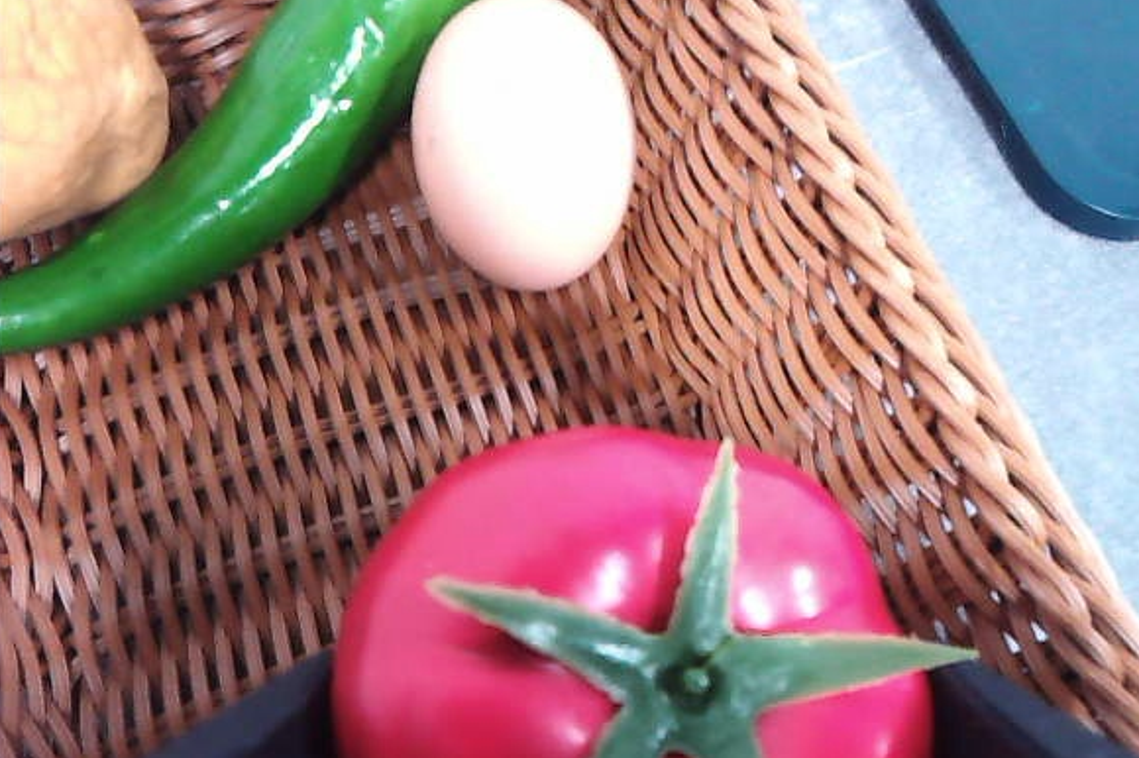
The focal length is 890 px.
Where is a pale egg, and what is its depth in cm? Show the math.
Pixel: (523, 138)
Endpoints: (411, 141), (635, 141)
Apparent size = 635 - 411 = 224 px
True size ≈ 4.3 cm
Depth = focal length * true size / apparent size = 890 * 4.3 / 224 = 17.1 cm
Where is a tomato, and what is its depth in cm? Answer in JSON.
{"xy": [631, 682], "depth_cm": 9.3}
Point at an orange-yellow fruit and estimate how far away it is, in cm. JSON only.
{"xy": [61, 93], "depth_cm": 14.9}
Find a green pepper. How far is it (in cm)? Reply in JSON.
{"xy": [228, 152], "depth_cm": 17.6}
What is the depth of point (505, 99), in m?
0.163
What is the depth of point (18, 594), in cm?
16.6
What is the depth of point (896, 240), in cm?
14.1
